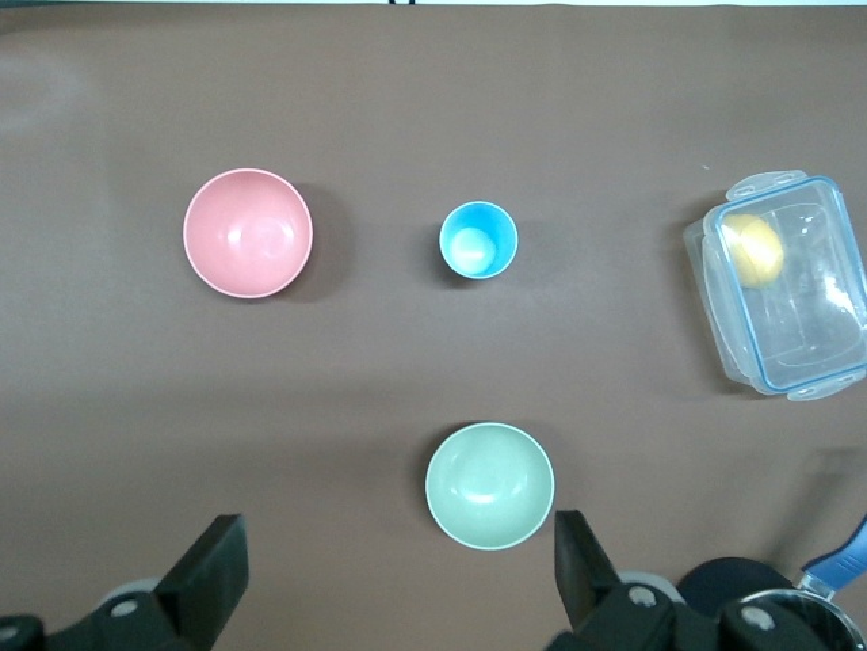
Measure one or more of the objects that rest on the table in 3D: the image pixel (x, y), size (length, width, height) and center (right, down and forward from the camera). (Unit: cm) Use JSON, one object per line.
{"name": "pink bowl", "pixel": [248, 232], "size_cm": [13.4, 12.9, 4.1], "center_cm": [-19.9, -9.8, 57.5]}
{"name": "blue cup", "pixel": [478, 239], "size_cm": [7.7, 7.6, 4.7], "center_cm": [4.8, -9.3, 57.2]}

